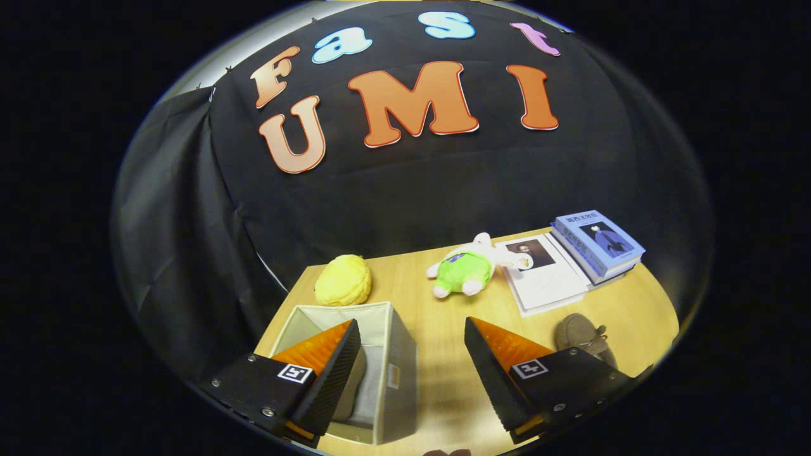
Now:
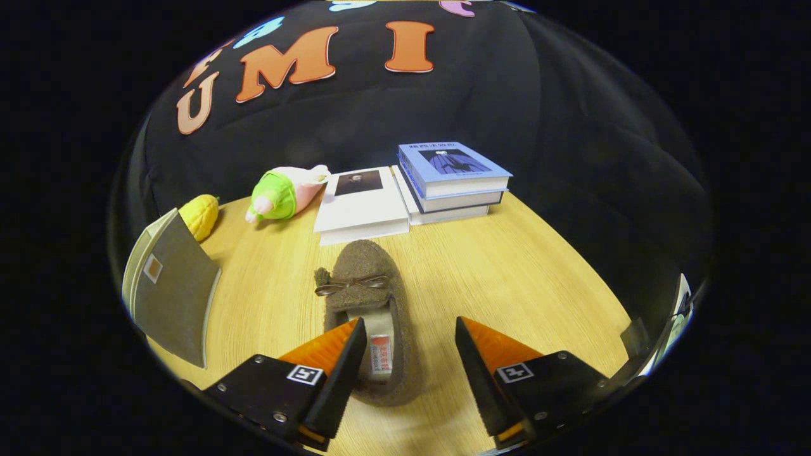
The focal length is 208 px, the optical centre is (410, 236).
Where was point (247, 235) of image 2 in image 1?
[429, 306]
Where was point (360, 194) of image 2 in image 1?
[541, 270]
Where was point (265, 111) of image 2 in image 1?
[406, 163]
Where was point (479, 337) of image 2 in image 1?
on the gripper
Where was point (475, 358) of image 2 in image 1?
on the gripper
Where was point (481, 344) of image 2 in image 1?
on the gripper
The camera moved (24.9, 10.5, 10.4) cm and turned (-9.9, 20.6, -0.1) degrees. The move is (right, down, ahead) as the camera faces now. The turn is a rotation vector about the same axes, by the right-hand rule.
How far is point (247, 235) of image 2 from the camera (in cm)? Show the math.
In image 1: (429, 306)
Lens distortion: too large to triangulate
Estimated depth: about 37.5 cm
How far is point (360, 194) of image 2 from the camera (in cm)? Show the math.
In image 1: (541, 270)
Lens distortion: too large to triangulate
Estimated depth: about 40.3 cm
